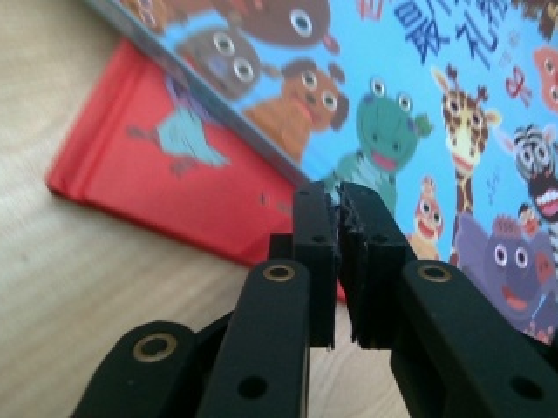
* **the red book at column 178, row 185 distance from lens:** 11.3 centimeters
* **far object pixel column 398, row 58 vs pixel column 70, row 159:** Pixel column 398, row 58
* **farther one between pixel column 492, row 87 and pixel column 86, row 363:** Pixel column 492, row 87
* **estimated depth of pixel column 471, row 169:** 16.5 centimeters
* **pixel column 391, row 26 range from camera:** 15.9 centimeters
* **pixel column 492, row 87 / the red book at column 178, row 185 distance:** 16.5 centimeters
